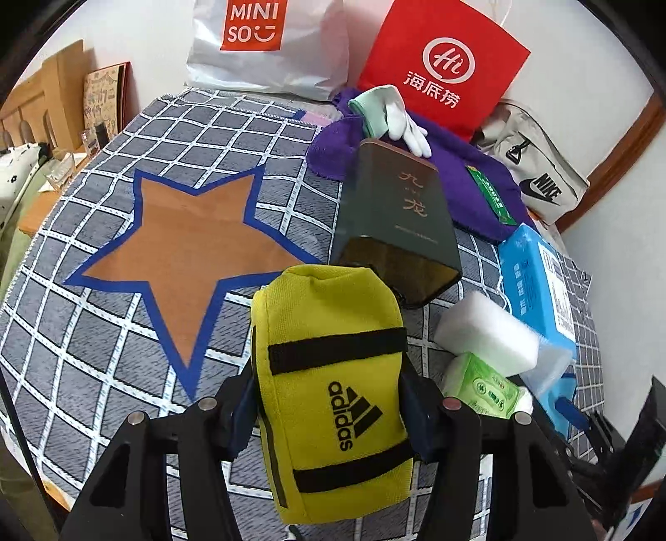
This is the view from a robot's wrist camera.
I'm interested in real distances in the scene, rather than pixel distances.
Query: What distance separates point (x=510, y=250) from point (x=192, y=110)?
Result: About 436 millimetres
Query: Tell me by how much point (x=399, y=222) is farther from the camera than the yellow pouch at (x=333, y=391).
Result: About 59 millimetres
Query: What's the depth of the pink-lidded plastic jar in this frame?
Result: Not in view
